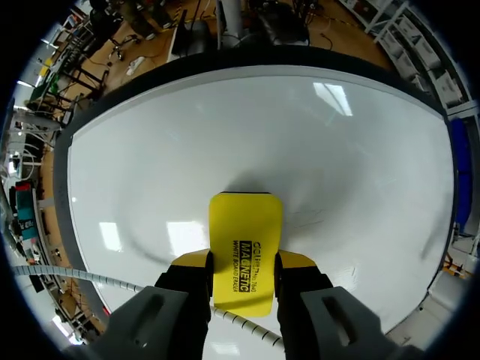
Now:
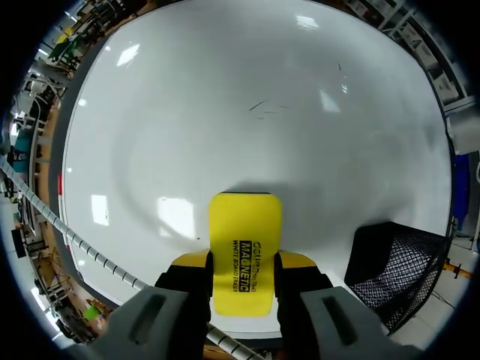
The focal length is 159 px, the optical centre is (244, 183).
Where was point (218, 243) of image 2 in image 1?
moved
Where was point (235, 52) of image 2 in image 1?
hidden
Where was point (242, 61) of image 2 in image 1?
hidden
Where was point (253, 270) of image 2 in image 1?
moved
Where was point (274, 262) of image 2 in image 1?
on the gripper
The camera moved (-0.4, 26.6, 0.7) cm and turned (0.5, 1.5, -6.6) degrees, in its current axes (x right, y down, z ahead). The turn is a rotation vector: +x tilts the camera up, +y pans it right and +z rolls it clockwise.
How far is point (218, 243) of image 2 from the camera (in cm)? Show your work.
Match in image 1: it moved, so can't triangulate
Depth ~ 10.1 cm
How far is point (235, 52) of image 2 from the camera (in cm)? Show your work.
Match in image 1: hidden, so can't triangulate
Depth ~ 13.2 cm
